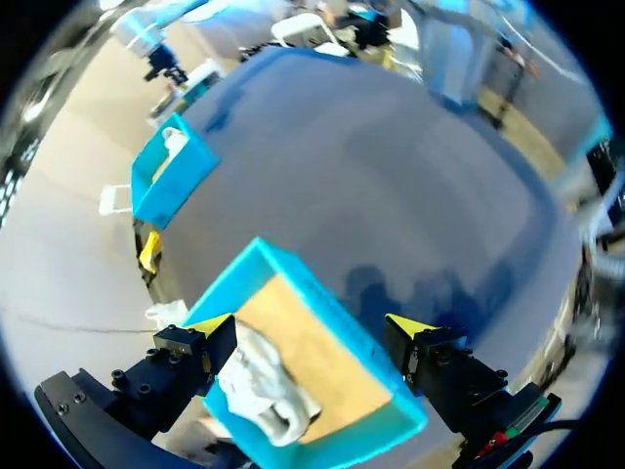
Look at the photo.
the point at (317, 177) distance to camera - 45.1 centimetres
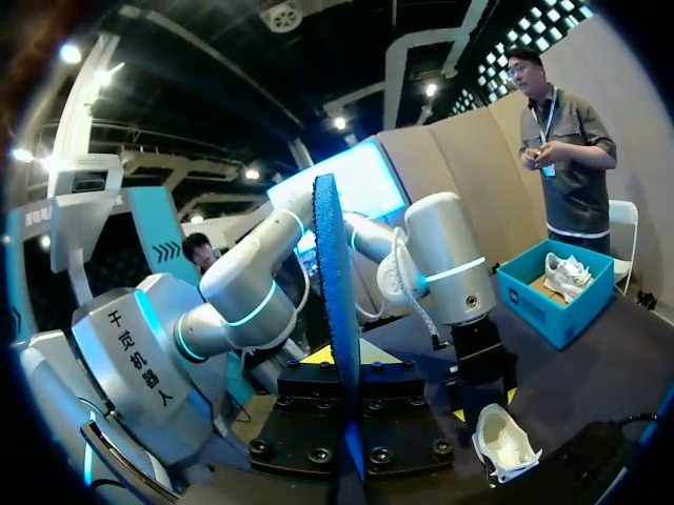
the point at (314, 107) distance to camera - 394.6 centimetres
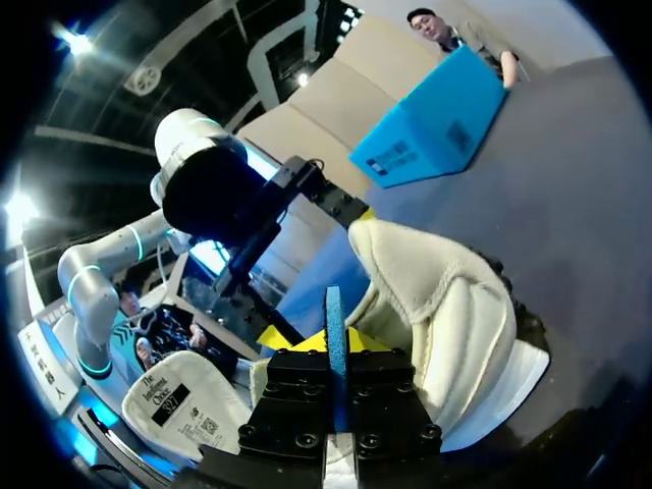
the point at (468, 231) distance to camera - 19.9 centimetres
